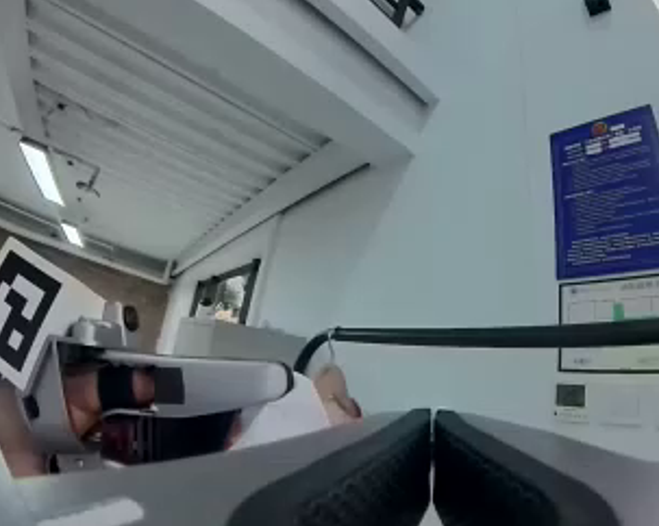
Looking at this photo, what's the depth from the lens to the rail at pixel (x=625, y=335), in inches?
8.3 inches
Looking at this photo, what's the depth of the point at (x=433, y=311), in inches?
37.9 inches
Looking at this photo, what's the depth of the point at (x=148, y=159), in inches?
97.9 inches
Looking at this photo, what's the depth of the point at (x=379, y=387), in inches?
42.2 inches
